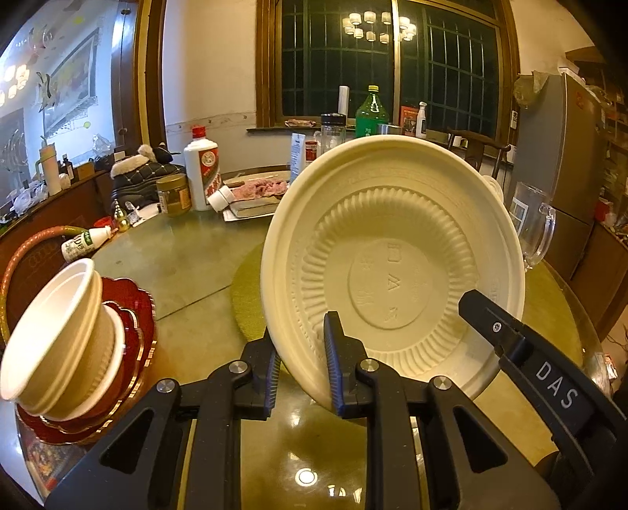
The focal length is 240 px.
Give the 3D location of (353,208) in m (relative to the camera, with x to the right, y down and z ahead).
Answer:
(0.030, -0.028, 0.138)

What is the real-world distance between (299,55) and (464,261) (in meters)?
1.908

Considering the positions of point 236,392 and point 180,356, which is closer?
point 236,392

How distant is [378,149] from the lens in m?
0.116

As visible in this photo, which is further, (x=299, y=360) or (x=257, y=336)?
(x=257, y=336)

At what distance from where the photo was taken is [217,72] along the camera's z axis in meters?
1.301

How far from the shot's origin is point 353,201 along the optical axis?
0.136 m

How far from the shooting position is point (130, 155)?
122.2 centimetres

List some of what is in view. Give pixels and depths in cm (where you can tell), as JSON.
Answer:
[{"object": "round glass table", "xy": [188, 274]}, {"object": "cream disposable plate", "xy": [392, 274], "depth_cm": 14.5}, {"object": "white liquor bottle", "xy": [202, 173], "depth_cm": 45.6}]

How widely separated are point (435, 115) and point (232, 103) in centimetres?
149.3

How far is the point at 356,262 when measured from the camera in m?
0.145

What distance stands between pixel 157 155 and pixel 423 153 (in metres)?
0.719

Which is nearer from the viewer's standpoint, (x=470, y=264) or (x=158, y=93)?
(x=470, y=264)

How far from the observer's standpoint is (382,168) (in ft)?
0.415

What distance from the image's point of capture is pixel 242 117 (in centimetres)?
148.9

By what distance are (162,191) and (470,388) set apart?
22.44 inches

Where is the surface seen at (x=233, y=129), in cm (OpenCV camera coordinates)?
(-50.1, -93.2, 154.5)

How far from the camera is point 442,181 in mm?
124
